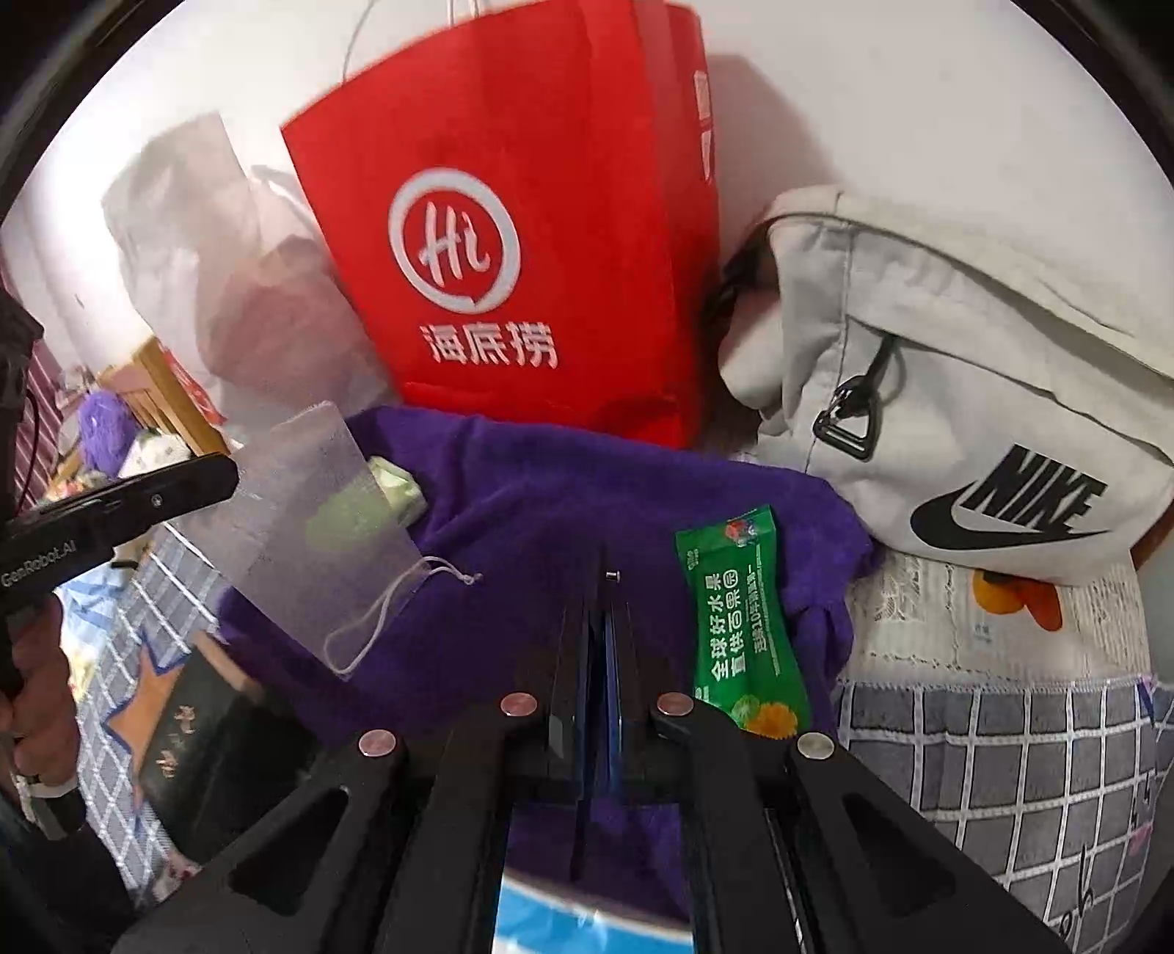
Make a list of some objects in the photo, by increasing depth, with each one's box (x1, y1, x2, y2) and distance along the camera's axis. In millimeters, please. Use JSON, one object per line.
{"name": "red paper bag", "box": [283, 0, 716, 446], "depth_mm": 174}
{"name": "green snack packet", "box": [676, 506, 810, 738], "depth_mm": 176}
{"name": "purple towel", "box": [220, 408, 873, 917], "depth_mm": 272}

